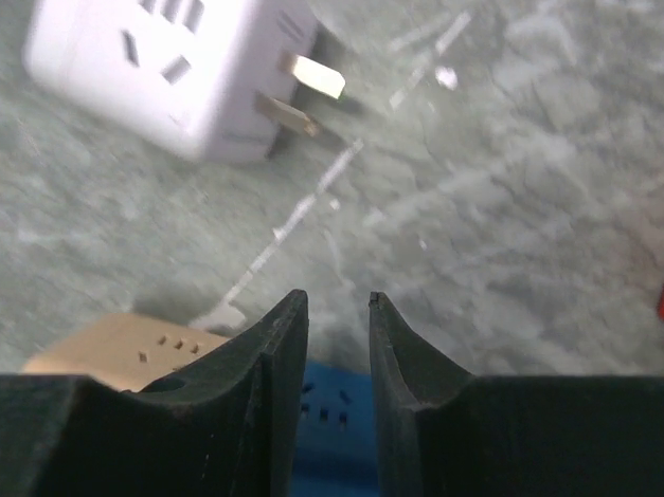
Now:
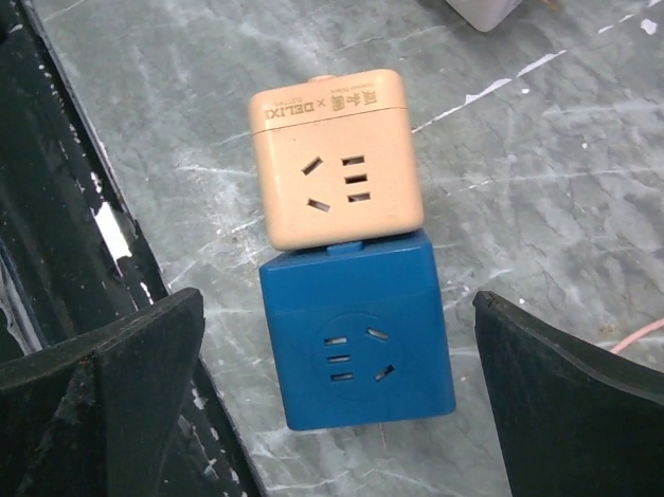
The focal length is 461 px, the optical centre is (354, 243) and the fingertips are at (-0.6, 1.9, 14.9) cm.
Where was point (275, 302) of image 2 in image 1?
out of view
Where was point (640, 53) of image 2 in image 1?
[447, 114]
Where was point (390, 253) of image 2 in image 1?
out of view
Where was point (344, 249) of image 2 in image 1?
out of view
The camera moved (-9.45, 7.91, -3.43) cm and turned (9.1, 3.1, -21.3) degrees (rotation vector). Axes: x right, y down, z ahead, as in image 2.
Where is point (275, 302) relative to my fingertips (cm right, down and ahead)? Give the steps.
In image 1: out of view, so can't triangulate
Estimated depth ≈ 15.3 cm
Right of the camera = (x - centre x) · depth / focal length = (275 - 354) · 15.3 / 461 = -2.6 cm
Down from the camera = (y - centre y) · depth / focal length = (302 - 243) · 15.3 / 461 = 2.0 cm
From the fingertips = (right, down, depth) - fingertips = (-2.6, 2.0, 15.3) - (-0.6, 1.9, 14.9) = (-2.0, 0.1, 0.4) cm
If I closed now, would that point be between the fingertips? maybe
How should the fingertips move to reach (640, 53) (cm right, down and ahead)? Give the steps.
In image 1: (447, 114)
Lens distortion: small
With the camera's turn undone = (447, 114) rotated by (-9.1, -3.1, 21.3) degrees = (446, 226)
Disparity in x = 446 - 640 = -194 px
Pixels from centre = 446 - 354 = 92 px
Depth = (focal length · move right - pixels from centre · move ahead) / disparity = (461 · (-9.45) - 92 · (-3.43)) / (-194) = (-4356.45 - (-315.56)) / (-194) = -4040.89 / (-194) = 20.8 cm
Right of the camera ≈ 13.1 cm
Down from the camera ≈ -8.7 cm
From the fingertips = (right, down, depth) - fingertips = (13.1, -8.7, 20.8) - (-0.6, 1.9, 14.9) = (13.7, -10.6, 5.9) cm
If I closed now, would that point be between the fingertips? no
